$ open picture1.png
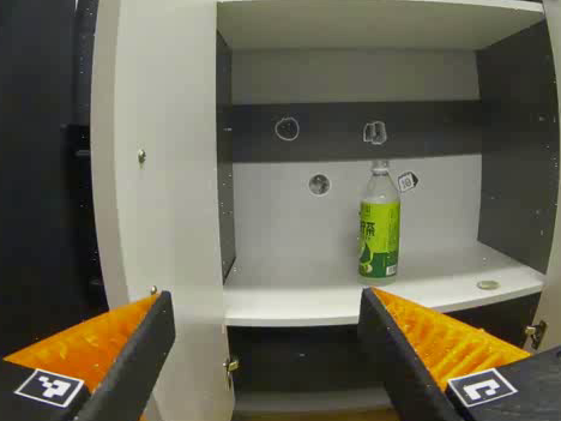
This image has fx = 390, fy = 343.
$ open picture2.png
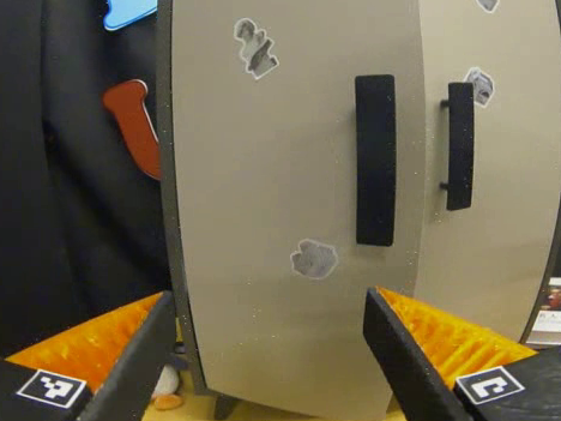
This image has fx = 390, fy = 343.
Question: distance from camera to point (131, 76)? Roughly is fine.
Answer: 876 mm

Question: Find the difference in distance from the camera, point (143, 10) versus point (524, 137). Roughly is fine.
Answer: 448 mm

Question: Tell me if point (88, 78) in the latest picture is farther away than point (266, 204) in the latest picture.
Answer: yep

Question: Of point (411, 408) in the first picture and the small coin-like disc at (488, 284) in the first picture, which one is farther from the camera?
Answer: the small coin-like disc at (488, 284) in the first picture

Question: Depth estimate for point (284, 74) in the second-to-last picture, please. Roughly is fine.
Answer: 629 mm

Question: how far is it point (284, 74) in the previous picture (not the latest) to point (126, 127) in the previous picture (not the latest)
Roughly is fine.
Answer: 500 mm

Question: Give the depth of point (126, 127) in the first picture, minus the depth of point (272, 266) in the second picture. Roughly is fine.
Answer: -208 mm

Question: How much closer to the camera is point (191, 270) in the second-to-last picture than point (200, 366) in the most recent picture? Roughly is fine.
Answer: 192 mm

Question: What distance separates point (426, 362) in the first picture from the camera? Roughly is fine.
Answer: 100 mm

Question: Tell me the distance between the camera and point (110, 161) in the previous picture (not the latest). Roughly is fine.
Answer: 177 mm

